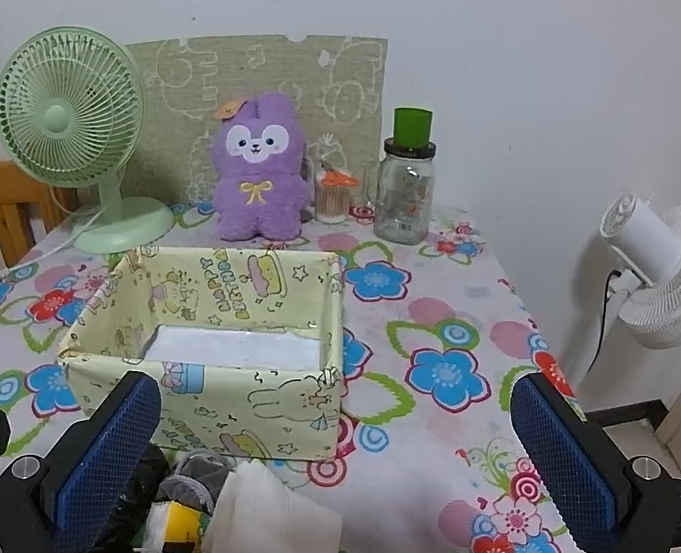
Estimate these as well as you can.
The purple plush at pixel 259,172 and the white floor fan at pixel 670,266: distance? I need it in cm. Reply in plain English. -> About 69.1 cm, straight-line.
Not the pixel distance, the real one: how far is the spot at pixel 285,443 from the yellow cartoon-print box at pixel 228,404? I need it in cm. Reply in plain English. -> I'd say 5.4 cm.
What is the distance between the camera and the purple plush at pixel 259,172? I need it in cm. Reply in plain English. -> The depth is 56.9 cm.
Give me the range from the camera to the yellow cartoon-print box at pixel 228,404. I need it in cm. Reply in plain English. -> It's roughly 25.6 cm from the lens.
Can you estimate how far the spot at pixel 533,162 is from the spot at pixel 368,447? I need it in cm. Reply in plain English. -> About 59.4 cm apart.
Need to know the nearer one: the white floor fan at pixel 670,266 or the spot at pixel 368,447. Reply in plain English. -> The spot at pixel 368,447 is nearer the lens.
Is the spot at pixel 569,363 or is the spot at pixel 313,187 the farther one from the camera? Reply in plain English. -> It's the spot at pixel 569,363.
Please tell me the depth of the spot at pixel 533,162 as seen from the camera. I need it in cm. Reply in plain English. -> It's roughly 68.7 cm from the lens.
